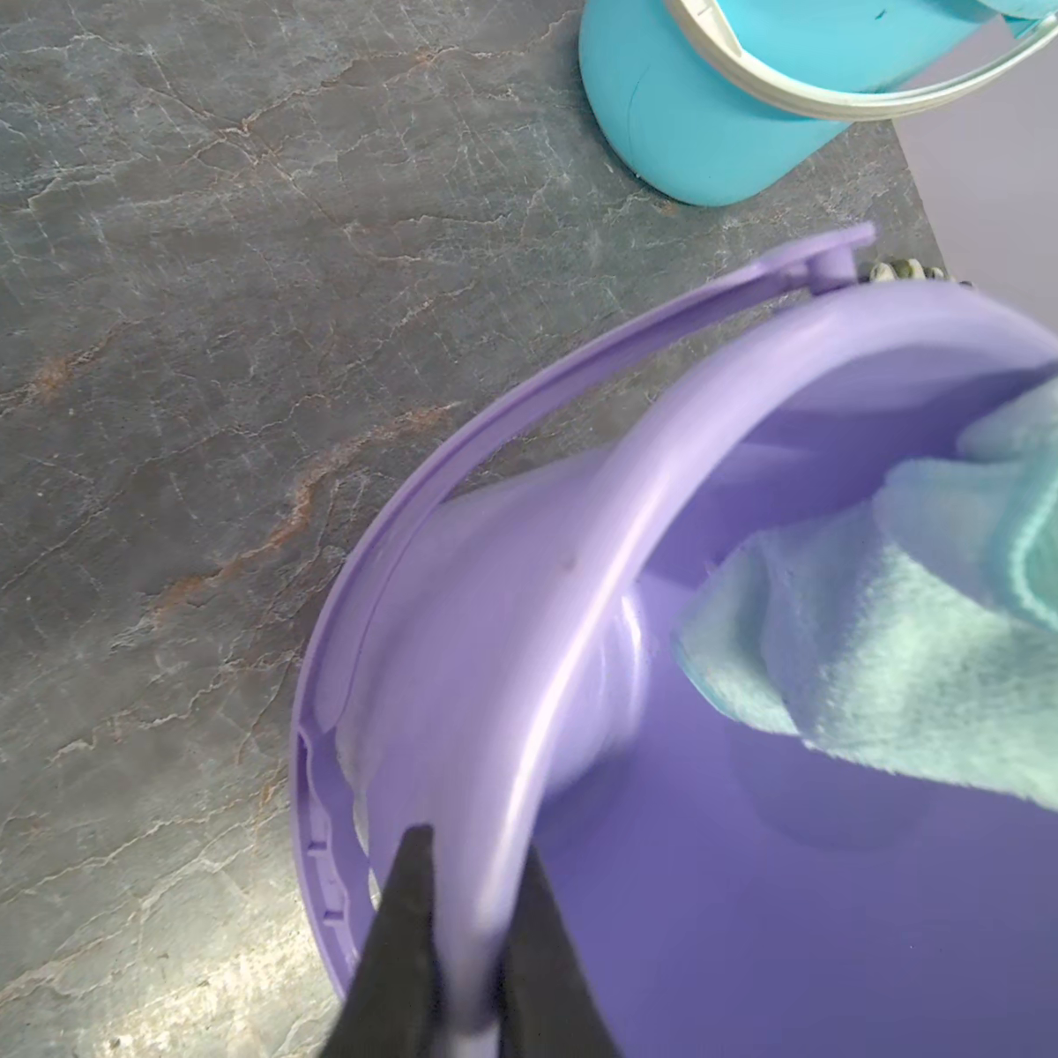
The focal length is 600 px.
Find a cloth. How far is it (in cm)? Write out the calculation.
Location: (969, 641)
Endpoints: (980, 788), (1008, 403)
Size in the image = √((1008 − 980)² + (788 − 403)²) = 386 px
Physical size ≈ 7.0 cm
Depth = focal length × physical size ÷ size in the image = 600 × 7.0 ÷ 386 = 10.9 cm
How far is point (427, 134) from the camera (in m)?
0.34
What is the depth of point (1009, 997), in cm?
14.4
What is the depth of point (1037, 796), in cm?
11.3
